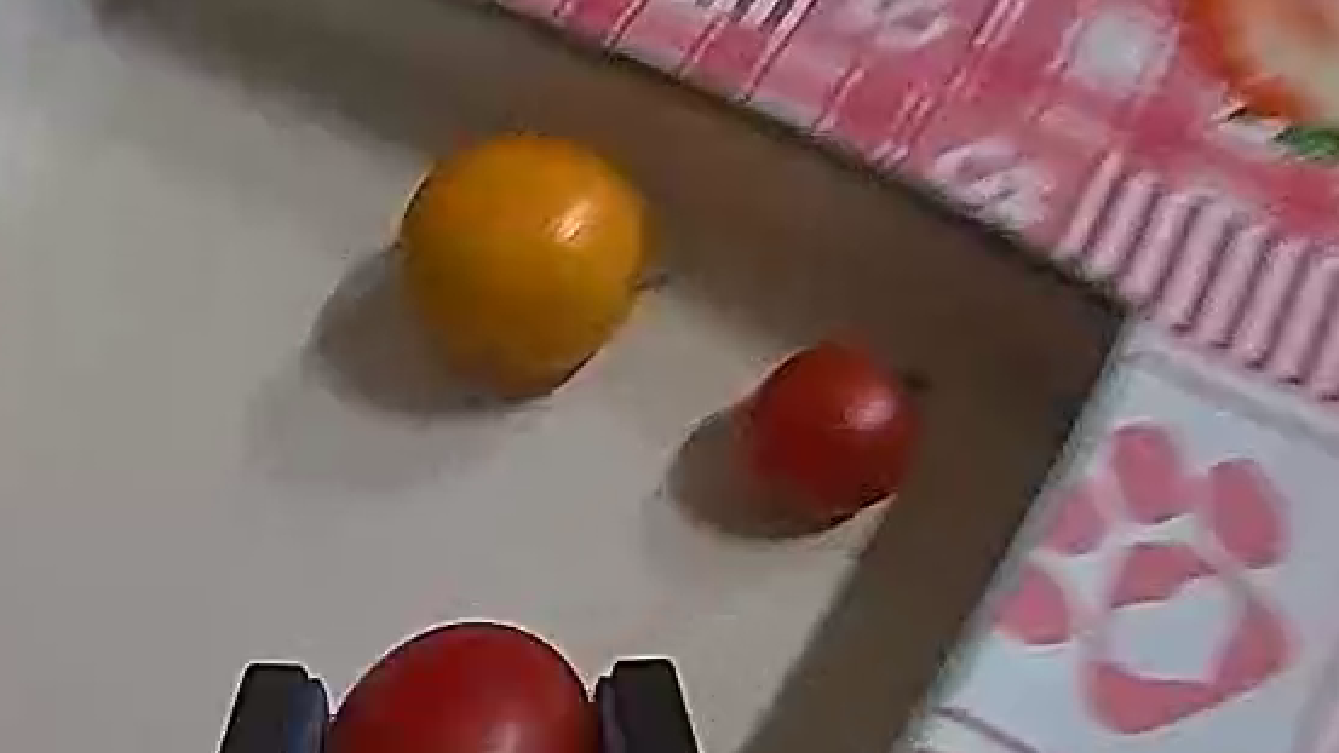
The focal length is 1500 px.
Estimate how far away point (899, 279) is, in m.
0.201
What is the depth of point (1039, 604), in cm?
19.4
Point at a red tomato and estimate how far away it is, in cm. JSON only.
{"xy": [826, 432], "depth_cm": 19.4}
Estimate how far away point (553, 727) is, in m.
0.114
